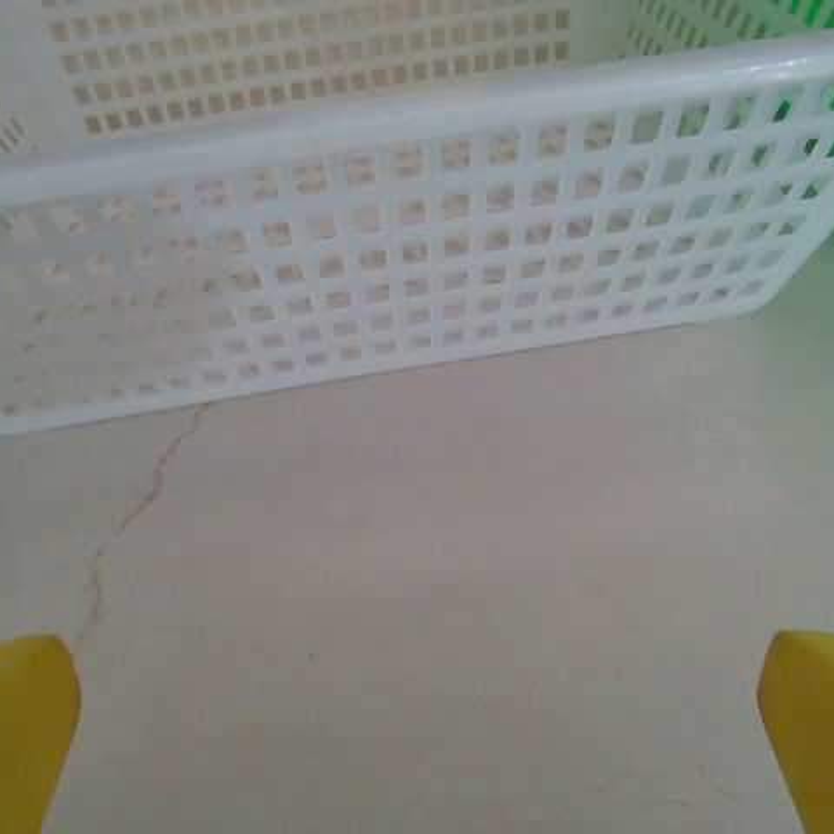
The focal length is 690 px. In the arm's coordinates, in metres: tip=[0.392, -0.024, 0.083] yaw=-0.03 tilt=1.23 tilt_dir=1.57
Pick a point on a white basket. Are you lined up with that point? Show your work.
White basket: pixel (172, 264)
Going straight down, the gripper lands at: (440, 810)
Offset right in the image ≈ -0.054 m
Offset up in the image ≈ 0.092 m
Image right, in the arm's axes = (cos(yaw), sin(yaw)) = (cos(-0.03), sin(-0.03)) = (1.000, -0.030)
Image up, in the arm's axes = (-sin(yaw), cos(yaw)) = (0.030, 1.000)
Move = offset right × image right + offset up × image up = -0.054 × (1.000, -0.030) + 0.092 × (0.030, 1.000) = (-0.051, 0.094) m
Target = tip + move = (0.392, -0.024) + (-0.051, 0.094) = (0.341, 0.070) m
Distance to move = √((-0.051)² + 0.094²) = 0.107 m
Lined up (within 0.02 m)? 0.107 ≥ 0.02, so no
